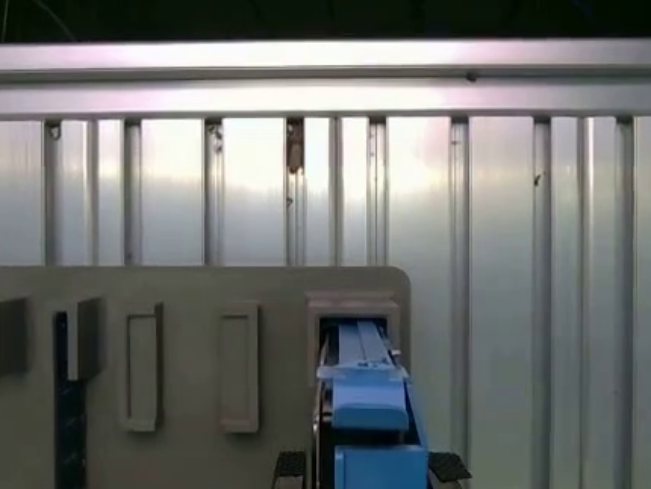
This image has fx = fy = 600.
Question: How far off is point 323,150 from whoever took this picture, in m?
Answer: 0.293

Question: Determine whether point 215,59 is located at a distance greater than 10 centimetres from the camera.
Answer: yep

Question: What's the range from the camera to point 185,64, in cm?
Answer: 29.2

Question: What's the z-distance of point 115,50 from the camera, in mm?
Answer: 293

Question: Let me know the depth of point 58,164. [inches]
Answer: 11.7

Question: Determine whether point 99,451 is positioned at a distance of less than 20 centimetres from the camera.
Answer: nope

